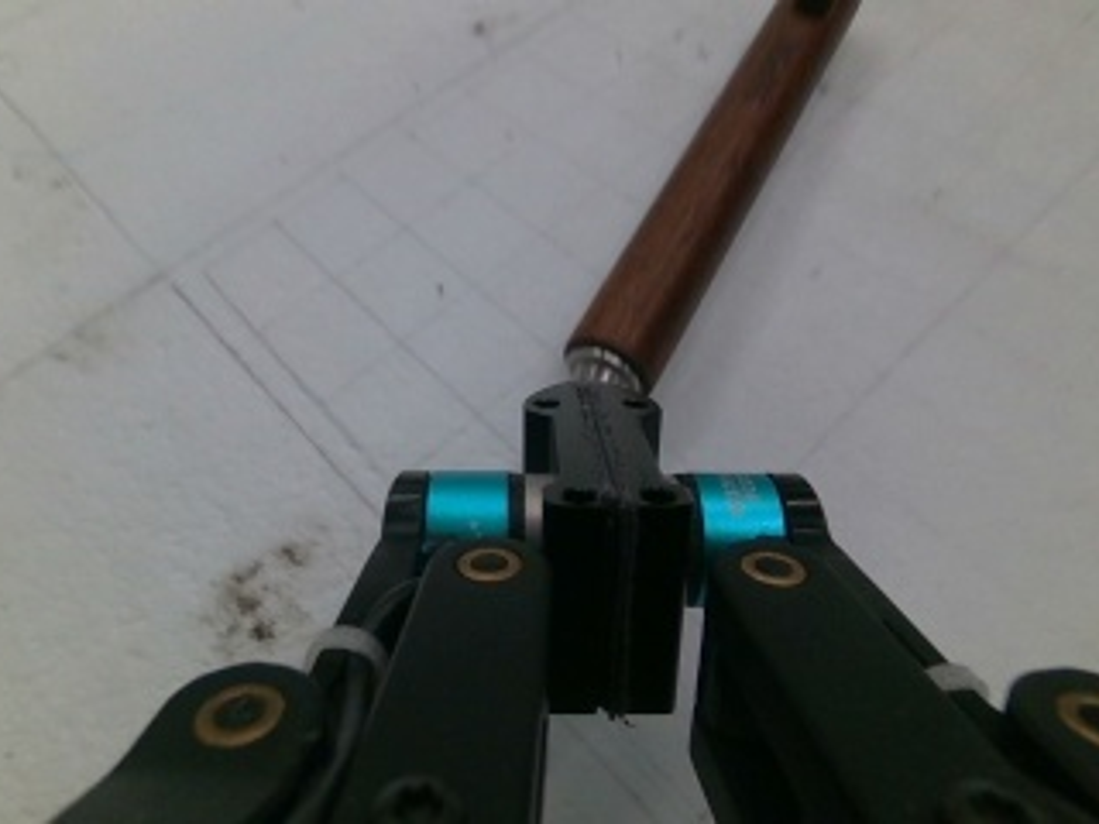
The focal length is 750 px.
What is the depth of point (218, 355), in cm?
15.1
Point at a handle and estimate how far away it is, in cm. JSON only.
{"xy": [705, 197], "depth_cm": 14.5}
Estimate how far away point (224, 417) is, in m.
0.144
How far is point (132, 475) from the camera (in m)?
0.139
